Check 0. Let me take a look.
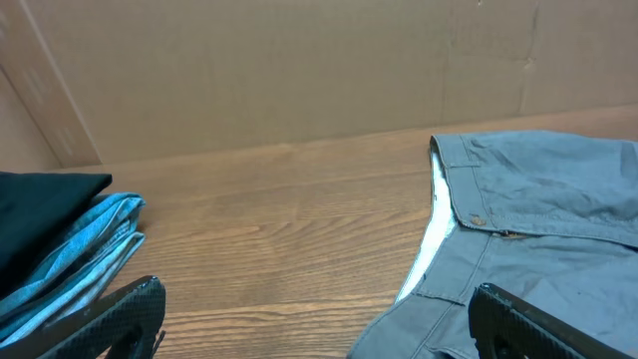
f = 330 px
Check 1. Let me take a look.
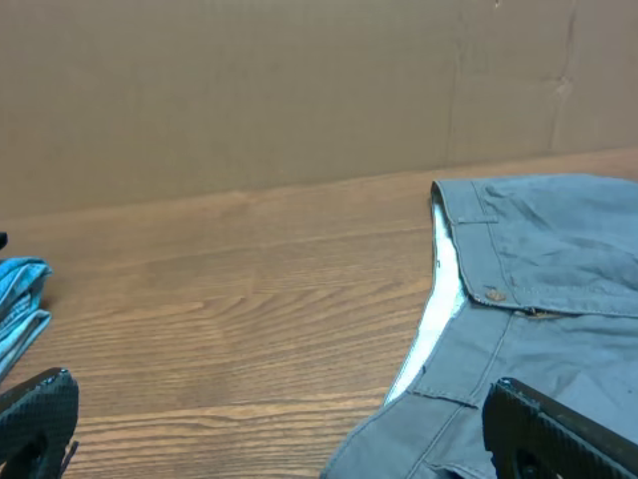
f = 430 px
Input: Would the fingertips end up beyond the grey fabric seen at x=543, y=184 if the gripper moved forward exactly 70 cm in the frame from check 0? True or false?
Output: True
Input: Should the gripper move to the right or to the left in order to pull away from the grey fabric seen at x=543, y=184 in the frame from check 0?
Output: Left
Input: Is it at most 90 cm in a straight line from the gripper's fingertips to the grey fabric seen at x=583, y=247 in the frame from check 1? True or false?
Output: True
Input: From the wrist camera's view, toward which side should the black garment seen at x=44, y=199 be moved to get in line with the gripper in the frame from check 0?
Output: Right
